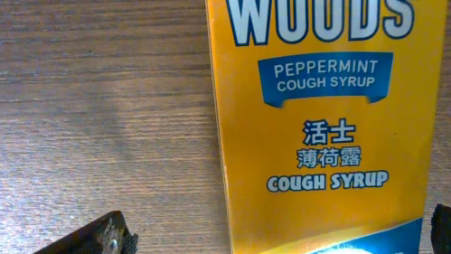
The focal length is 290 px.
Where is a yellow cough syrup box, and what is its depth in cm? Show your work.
Position in the image: (327, 25)
Edge pixels: (218, 121), (433, 121)
Size in pixels = 433 - 218 = 215 px
True size ≈ 5.2 cm
Distance = focal length * true size / size in pixels = 290 * 5.2 / 215 = 7.0 cm
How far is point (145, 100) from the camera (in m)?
0.11
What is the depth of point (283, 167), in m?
0.07
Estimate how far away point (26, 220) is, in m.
0.12
